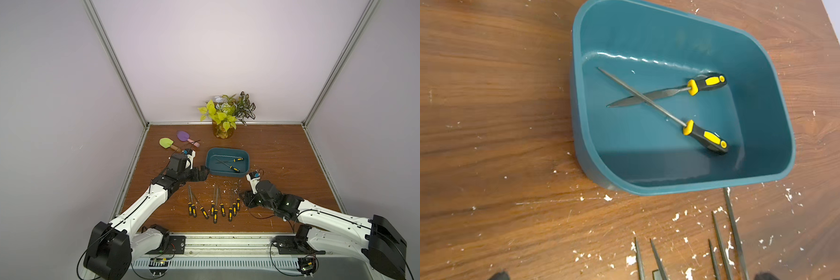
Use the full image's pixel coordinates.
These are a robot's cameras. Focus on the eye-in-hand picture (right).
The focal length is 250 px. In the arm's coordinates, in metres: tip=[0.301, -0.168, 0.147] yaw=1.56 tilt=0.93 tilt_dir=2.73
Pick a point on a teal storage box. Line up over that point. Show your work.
Teal storage box: at (635, 141)
Going straight down, the gripper lands at: (557, 257)
Error right in the image ≈ 0.070 m
Error up in the image ≈ 0.101 m
Image right, in the arm's axes = (cos(yaw), sin(yaw)) = (cos(1.56), sin(1.56)) = (0.011, 1.000)
Image up, in the arm's axes = (-sin(yaw), cos(yaw)) = (-1.000, 0.011)
Move = error right * image right + error up * image up = 0.070 * (0.011, 1.000) + 0.101 * (-1.000, 0.011) = (-0.100, 0.071) m
Goal = tip + move = (0.301, -0.168) + (-0.100, 0.071) = (0.201, -0.097) m
Length of the move = sqrt((-0.100)^2 + 0.071^2) = 0.123 m
Already lined up (within 0.02 m)? 0.123 >= 0.02, so no
